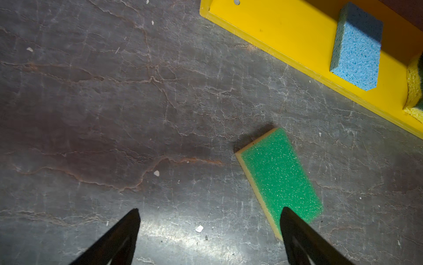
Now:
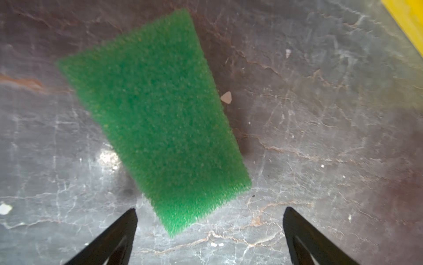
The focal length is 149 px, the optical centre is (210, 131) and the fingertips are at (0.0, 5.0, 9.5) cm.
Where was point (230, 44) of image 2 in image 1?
[293, 134]
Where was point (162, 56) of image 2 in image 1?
[275, 146]
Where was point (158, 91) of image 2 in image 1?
[275, 161]
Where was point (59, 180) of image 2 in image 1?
[223, 211]
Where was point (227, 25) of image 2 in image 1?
[290, 127]
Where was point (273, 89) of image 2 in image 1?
[317, 153]
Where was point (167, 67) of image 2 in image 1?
[278, 150]
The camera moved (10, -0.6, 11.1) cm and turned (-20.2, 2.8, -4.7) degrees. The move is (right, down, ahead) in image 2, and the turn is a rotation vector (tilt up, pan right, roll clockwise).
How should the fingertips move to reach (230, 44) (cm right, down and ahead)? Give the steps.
Match in image 1: (293, 134)
Lens distortion: small
With the camera's turn undone = (293, 134) rotated by (20.2, -2.8, 4.7) degrees = (289, 87)
Parallax in x = 289 − 230 = 59 px
Pixels from centre = 289 − 210 = 79 px
Depth = (focal length × move right − pixels from centre × move ahead) ÷ parallax = (149 × 10 − 79 × 11.1) ÷ 59 = (1490 − 876.9) ÷ 59 = 613.1 ÷ 59 = 10.4 cm
Right of the camera ≈ 1.5 cm
Down from the camera ≈ -5.7 cm
From the fingertips = (right, down, depth) − fingertips = (1.5, -5.7, 10.4) − (0.0, 5.0, 9.5) = (1.5, -10.7, 0.9) cm
Between the fingers? no
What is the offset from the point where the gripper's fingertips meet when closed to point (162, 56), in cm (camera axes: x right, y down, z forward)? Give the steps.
Match in image 1: (275, 146)
Lens distortion: small
With the camera's turn undone = (275, 146) rotated by (20.2, -2.8, 4.7) degrees = (268, 98)
Parallax in x = 268 − 162 = 106 px
Pixels from centre = 268 − 210 = 58 px
Depth = (focal length × move right − pixels from centre × move ahead) ÷ parallax = (149 × 10 − 58 × 11.1) ÷ 106 = (1490 − 643.8) ÷ 106 = 846.2 ÷ 106 = 8.0 cm
Right of the camera ≈ -2.5 cm
Down from the camera ≈ -3.7 cm
From the fingertips = (right, down, depth) − fingertips = (-2.5, -3.7, 8.0) − (0.0, 5.0, 9.5) = (-2.5, -8.7, -1.5) cm
Between the fingers? no
